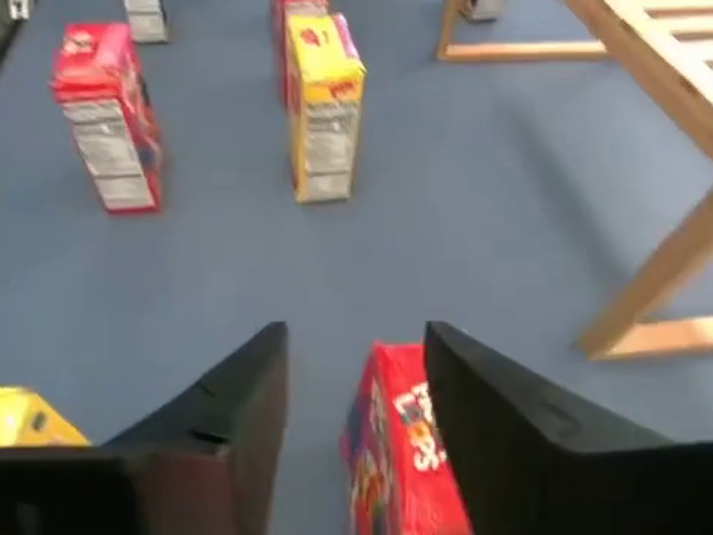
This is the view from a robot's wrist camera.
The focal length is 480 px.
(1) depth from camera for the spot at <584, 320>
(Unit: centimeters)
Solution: 35.0 centimeters.
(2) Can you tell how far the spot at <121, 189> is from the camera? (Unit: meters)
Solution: 0.334 meters.
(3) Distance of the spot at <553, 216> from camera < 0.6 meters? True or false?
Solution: True.
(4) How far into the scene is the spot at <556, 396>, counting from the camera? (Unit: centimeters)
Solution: 7.2 centimeters.
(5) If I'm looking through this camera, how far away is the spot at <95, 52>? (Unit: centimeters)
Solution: 29.8 centimeters.
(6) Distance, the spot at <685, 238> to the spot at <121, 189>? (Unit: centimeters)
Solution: 34.6 centimeters.
